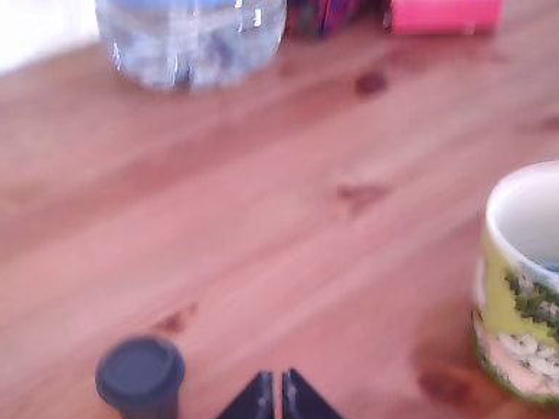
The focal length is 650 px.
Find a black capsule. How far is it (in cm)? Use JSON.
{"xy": [140, 385], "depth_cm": 25.7}
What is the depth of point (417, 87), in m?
0.496
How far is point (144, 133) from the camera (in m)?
0.468
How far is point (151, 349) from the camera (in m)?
0.270
